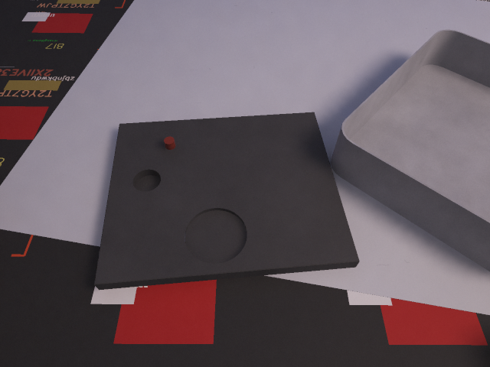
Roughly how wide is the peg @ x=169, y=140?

Roughly 8 mm.

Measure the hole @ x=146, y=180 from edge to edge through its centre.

Roughly 21 mm.

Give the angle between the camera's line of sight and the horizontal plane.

Roughly 54°.

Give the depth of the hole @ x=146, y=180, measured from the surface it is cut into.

Roughly 7 mm.

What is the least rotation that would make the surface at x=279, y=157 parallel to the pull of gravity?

Roughly 90°.

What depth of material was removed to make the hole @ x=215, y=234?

Roughly 3 mm.

